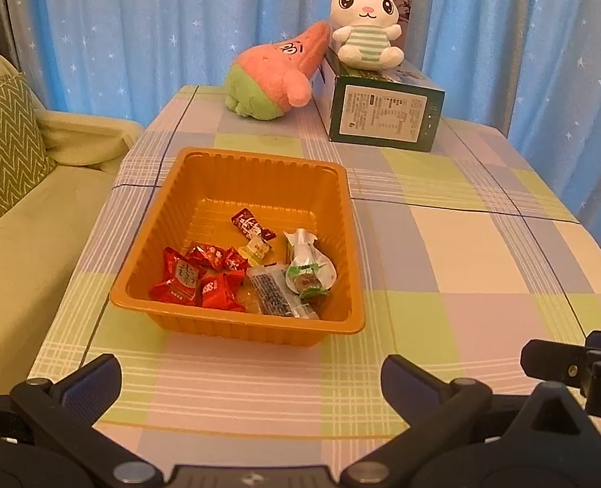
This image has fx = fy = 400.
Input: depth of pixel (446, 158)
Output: 72.8 cm
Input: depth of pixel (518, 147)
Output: 102.4 cm
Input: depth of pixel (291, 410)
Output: 32.2 cm
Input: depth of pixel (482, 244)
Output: 53.9 cm
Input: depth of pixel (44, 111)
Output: 111.8 cm
